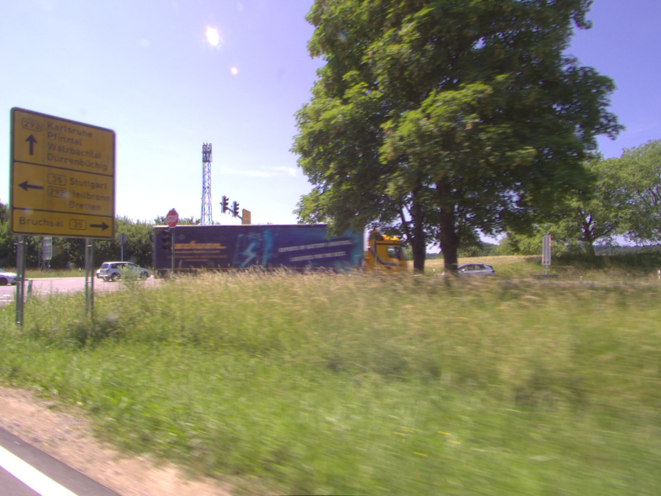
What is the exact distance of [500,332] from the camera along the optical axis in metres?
6.07

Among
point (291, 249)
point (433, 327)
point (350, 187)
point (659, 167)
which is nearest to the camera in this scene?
point (433, 327)

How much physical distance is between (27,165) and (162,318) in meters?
4.21

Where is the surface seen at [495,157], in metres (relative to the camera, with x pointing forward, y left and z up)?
(9.47, -3.79, 2.00)

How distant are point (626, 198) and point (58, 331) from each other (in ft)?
172

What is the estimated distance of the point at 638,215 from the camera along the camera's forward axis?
1619 inches

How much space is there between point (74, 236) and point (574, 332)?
9662mm

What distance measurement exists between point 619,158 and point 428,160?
54.4 meters

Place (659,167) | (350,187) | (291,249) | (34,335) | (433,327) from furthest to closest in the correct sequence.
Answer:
(659,167) > (291,249) > (350,187) > (34,335) > (433,327)

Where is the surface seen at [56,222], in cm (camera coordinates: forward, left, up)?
(849, 586, 51)

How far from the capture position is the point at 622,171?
4593 centimetres

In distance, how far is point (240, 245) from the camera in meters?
25.9

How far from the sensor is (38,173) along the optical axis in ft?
27.3

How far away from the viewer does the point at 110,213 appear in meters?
9.33

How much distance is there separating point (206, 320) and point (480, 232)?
33.8ft

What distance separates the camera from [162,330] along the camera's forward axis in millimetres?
7530

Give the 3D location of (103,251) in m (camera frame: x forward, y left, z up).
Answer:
(65.61, 37.41, -0.51)

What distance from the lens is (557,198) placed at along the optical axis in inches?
408

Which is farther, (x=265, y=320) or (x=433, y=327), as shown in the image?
(x=265, y=320)

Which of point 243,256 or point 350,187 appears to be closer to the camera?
point 350,187

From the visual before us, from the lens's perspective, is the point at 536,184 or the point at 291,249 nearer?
the point at 536,184

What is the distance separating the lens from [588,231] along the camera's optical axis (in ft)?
156

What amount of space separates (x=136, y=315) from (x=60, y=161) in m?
3.81
